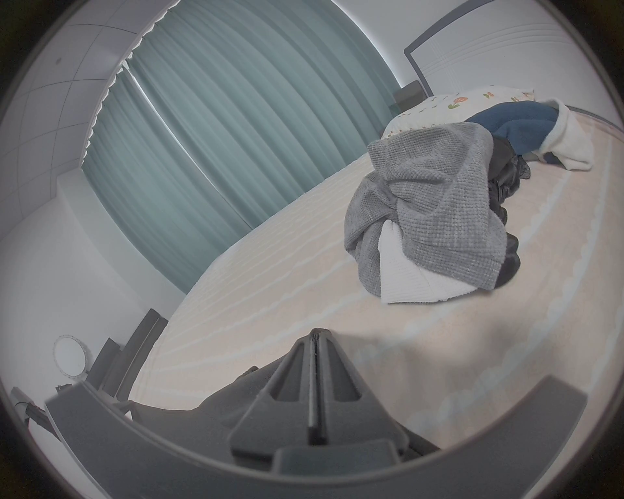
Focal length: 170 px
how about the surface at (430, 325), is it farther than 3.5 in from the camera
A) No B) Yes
B
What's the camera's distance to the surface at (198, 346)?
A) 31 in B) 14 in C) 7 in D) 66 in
B
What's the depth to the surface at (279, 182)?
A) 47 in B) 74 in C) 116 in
A
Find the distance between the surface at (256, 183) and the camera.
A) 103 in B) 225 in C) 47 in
C
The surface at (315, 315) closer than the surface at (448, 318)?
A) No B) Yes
A
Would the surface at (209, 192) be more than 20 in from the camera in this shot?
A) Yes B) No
A
